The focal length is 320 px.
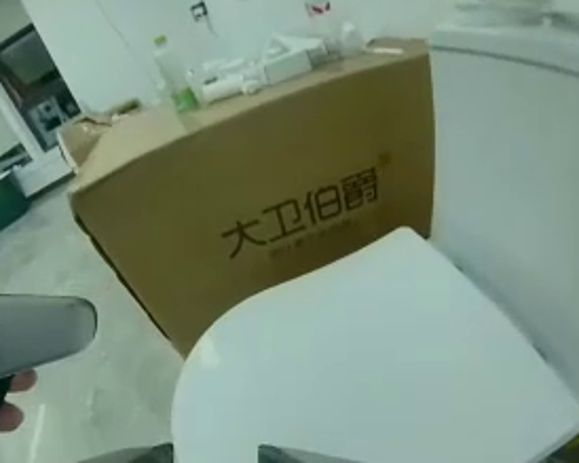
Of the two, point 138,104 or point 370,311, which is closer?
point 370,311

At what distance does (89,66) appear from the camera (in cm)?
287.2

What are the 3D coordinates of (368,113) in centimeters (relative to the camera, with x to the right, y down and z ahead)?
(15.0, -22.0, 60.3)

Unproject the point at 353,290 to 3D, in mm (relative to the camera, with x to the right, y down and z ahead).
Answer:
(93, 81, 452)

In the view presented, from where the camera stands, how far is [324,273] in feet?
1.619

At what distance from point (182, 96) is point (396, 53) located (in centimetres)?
48.2

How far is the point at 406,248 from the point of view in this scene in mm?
477

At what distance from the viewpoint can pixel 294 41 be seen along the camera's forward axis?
29.31 inches

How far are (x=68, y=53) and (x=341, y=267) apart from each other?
12.412 feet

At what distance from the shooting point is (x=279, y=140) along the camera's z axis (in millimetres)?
569

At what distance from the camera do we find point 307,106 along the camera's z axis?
0.557 metres

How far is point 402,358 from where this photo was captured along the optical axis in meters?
0.347

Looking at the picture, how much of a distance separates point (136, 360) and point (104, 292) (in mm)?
519

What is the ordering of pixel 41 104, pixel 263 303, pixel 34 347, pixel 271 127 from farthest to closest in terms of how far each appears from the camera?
1. pixel 41 104
2. pixel 271 127
3. pixel 263 303
4. pixel 34 347

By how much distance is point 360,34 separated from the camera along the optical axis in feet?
2.624

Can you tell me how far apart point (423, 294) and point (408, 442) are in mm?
188

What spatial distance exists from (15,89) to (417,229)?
431.8 cm

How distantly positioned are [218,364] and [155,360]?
0.662 meters

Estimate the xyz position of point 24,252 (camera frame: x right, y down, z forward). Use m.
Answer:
(-2.084, 0.086, 1.987)

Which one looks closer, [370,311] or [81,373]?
[370,311]

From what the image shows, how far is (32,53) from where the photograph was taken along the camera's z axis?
2.737 metres

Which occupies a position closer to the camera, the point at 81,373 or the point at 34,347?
the point at 34,347

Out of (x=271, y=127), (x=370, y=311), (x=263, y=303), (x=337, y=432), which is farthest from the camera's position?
(x=271, y=127)
